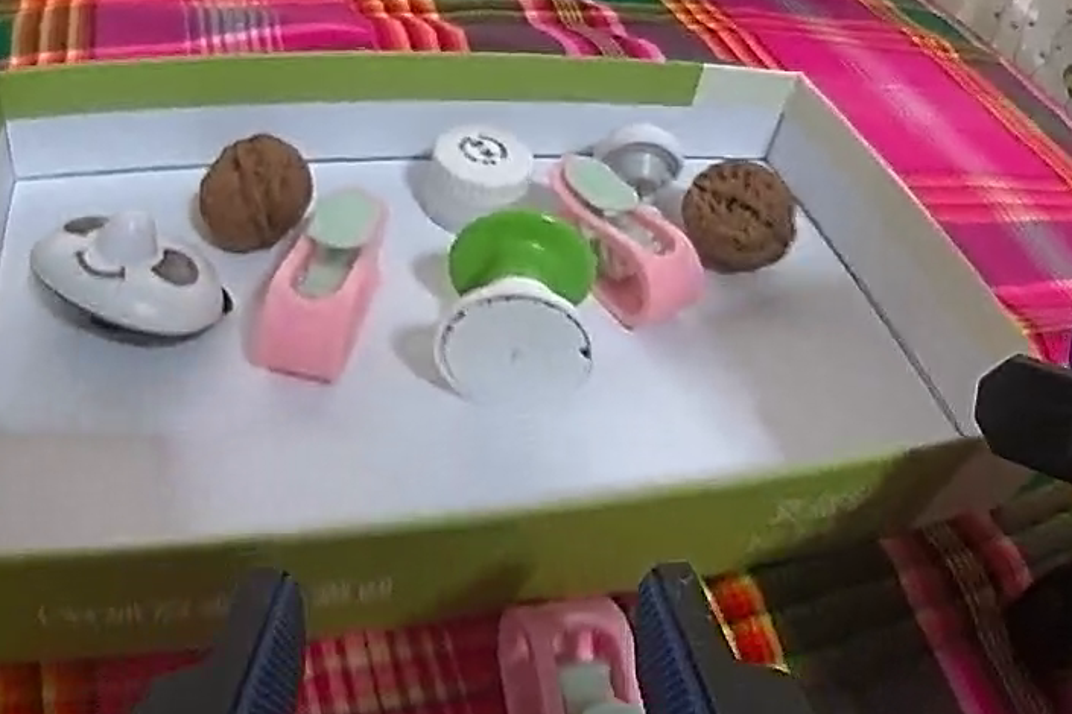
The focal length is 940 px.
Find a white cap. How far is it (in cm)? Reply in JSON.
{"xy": [481, 170], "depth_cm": 23.4}
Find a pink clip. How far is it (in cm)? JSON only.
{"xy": [650, 274], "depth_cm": 21.7}
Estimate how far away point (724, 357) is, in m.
0.229
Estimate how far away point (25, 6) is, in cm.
30.7
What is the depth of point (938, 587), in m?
0.187
